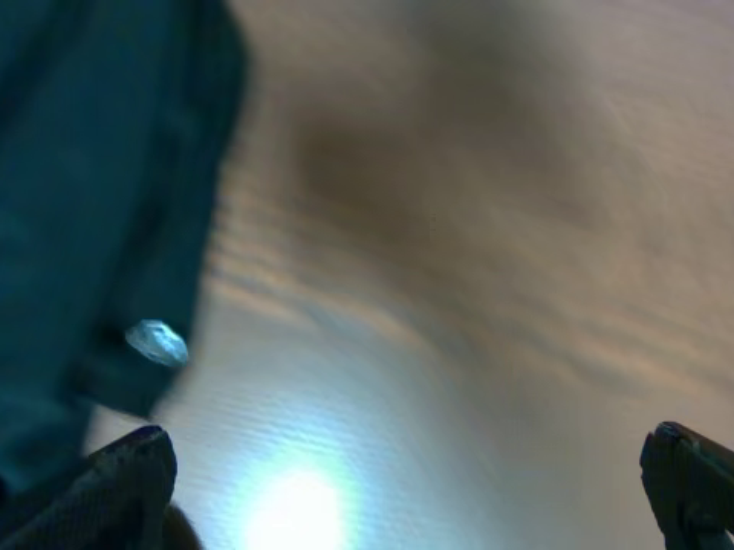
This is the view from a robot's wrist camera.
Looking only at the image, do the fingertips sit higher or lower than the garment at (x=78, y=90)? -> lower
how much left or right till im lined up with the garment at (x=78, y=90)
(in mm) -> 138 mm to the left
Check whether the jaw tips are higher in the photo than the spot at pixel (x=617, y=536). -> yes
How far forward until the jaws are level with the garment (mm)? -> 146 mm
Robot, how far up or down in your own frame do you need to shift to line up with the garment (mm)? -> 51 mm up
